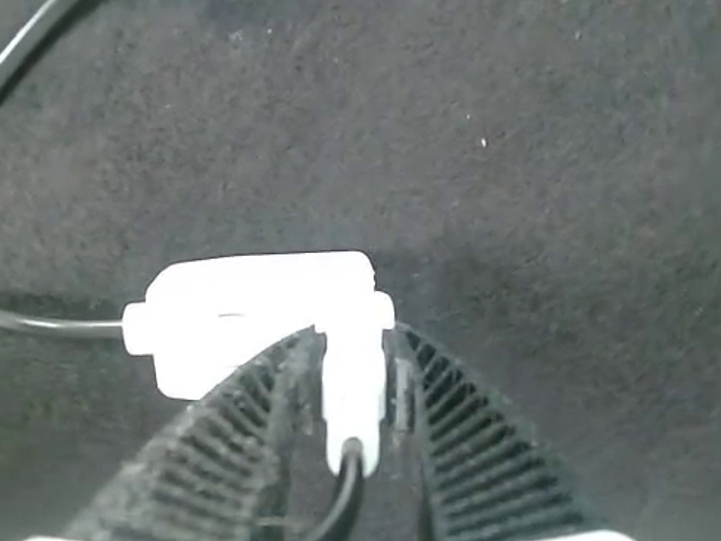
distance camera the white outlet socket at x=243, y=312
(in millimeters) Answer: It's 142mm away.
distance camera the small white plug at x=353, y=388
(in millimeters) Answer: It's 122mm away.
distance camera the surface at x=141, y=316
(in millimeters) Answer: It's 153mm away.
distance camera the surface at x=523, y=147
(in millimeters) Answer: It's 142mm away.
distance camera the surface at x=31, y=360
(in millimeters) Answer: It's 169mm away.
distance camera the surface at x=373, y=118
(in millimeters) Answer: It's 142mm away.
